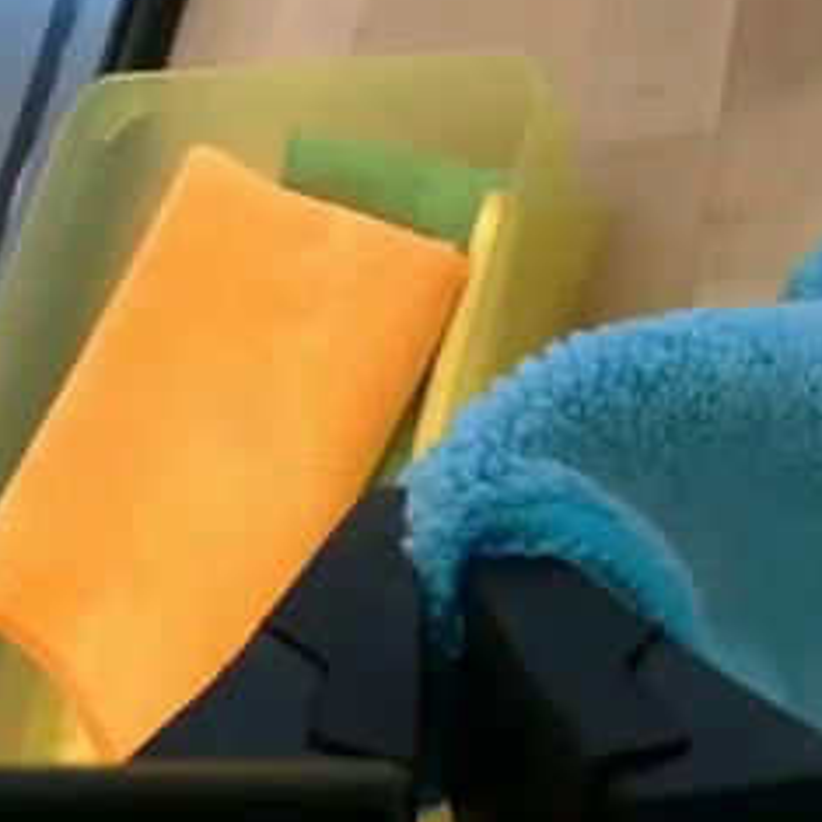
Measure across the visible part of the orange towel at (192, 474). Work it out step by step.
Real span ≈ 15.2 cm
Endpoints: (70, 699), (338, 208)
Apparent span = √((338 - 70)² + (699 - 208)²) = 559 px
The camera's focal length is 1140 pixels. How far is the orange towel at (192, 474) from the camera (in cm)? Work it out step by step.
Depth = focal length × real span / apparent span = 1140 × 15.2 / 559 = 31.0 cm
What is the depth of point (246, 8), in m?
0.47
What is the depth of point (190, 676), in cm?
28.7
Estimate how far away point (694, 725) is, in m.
0.06
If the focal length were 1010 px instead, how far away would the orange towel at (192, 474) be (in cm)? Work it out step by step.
Depth = focal length × real span / apparent span = 1010 × 15.2 / 559 = 27.5 cm
